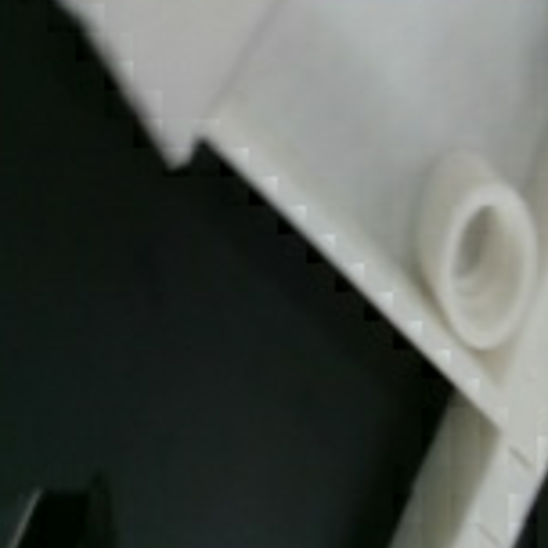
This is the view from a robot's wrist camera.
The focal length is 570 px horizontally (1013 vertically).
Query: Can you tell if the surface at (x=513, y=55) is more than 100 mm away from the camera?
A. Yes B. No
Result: A
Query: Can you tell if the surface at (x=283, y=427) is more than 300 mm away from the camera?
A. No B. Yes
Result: A
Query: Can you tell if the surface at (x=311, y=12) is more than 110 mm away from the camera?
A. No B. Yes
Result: B
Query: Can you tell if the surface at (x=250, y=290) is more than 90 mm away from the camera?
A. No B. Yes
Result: B
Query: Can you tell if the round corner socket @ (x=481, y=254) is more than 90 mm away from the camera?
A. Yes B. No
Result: A
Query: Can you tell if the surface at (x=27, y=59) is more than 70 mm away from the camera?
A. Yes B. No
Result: A
